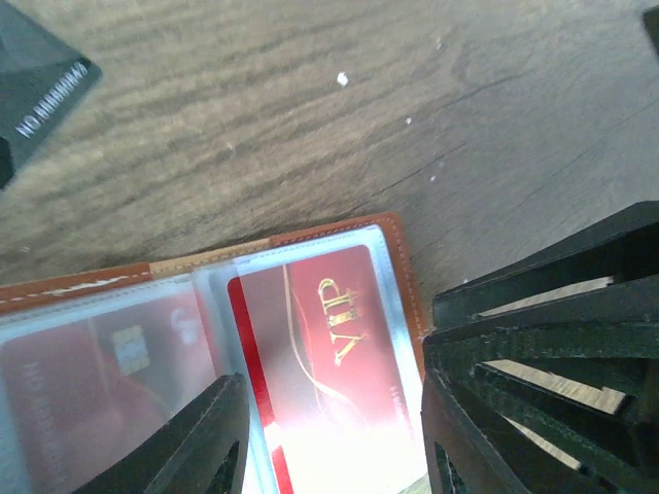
**Question:** Sweeping your eyes across this photo in one direction, from which side, right or left, should you start so that the red card seen at 310,314 is seen before the black card seen at 46,76?
**Answer:** right

**Question:** If the arm carries something sideways from the black card seen at 46,76 to the red card seen at 310,314, which direction does it move across the picture, left or right?
**Answer:** right

**Question:** If the robot collected items in top-down order as shown in the photo, which of the red card seen at 310,314 or the black card seen at 46,76 would be collected earlier?
**Answer:** the black card

